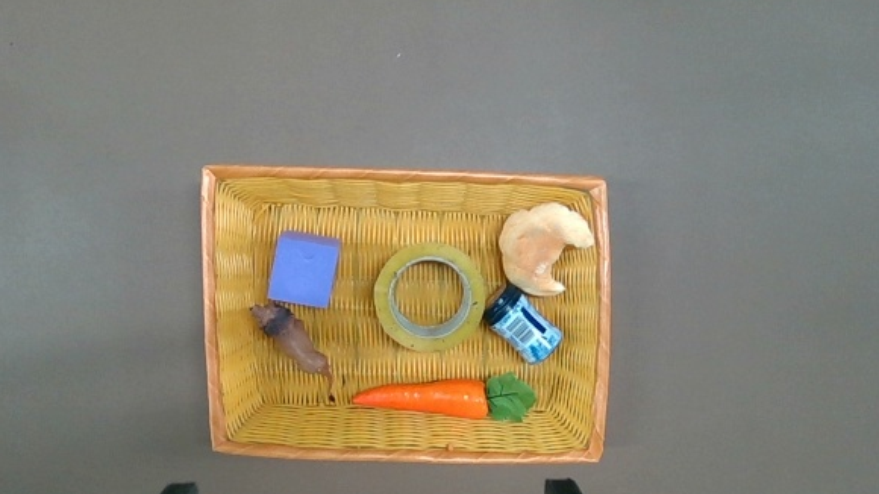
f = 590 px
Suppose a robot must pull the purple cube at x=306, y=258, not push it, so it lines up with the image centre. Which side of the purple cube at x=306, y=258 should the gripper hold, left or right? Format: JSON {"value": "right"}
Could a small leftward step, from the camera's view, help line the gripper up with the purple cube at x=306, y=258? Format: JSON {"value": "yes"}
